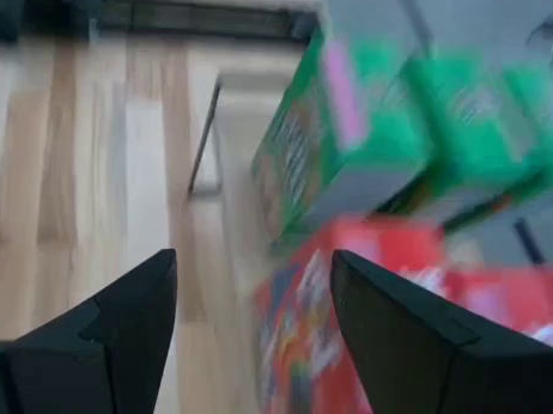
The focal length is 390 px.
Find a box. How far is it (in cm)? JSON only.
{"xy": [341, 154], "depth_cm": 16.6}
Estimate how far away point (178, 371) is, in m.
0.36
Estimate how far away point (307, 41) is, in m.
0.58
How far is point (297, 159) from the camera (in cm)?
21.3
